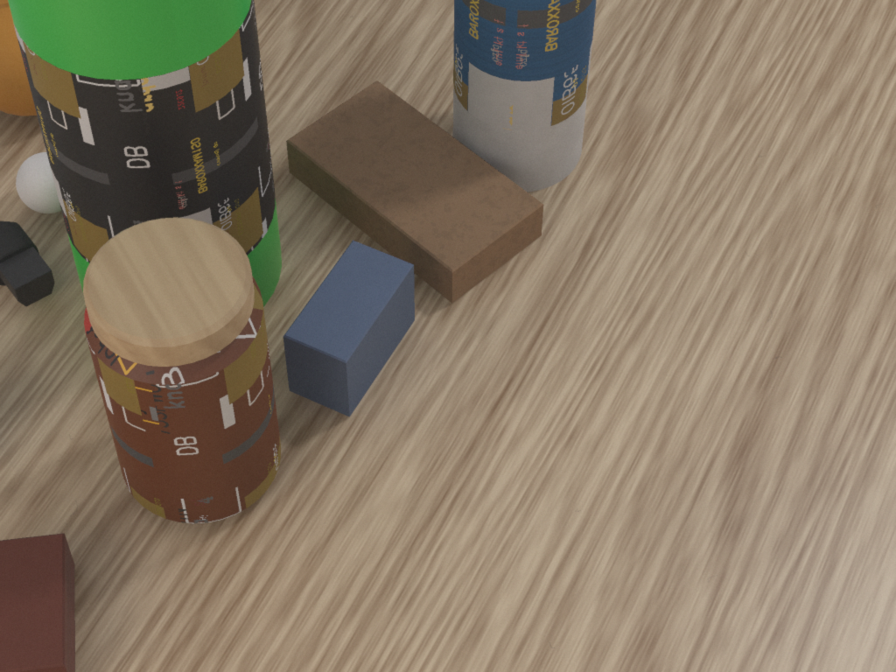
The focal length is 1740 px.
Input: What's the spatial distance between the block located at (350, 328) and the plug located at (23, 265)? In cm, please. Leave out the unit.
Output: 15.2
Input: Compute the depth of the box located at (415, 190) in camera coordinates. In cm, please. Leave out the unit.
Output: 76.0
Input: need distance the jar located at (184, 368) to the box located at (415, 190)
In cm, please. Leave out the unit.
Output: 19.1
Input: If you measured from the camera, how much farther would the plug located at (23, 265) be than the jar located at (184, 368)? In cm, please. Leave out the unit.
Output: 13.8
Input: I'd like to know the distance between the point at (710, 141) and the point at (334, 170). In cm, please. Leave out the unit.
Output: 17.8
